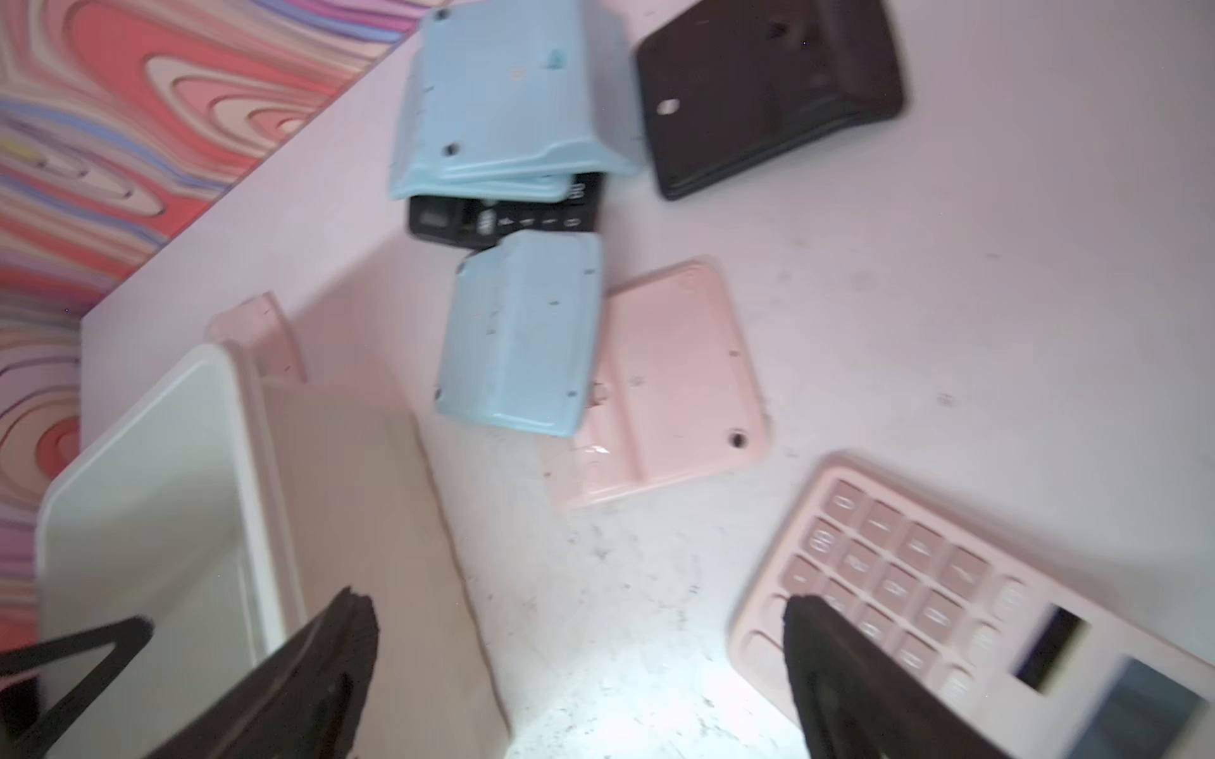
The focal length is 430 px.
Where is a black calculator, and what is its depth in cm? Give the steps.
Pixel: (462, 222)
Endpoints: (408, 228), (598, 203)
Apparent size = sqrt((598 - 408)**2 + (228 - 203)**2) = 192 px
Real size ~ 15.1 cm
Distance from the camera = focal length * real size / apparent size = 430 * 15.1 / 192 = 33.8 cm
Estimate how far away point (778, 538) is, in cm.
24.2
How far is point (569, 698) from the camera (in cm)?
27.7
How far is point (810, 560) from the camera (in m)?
0.229
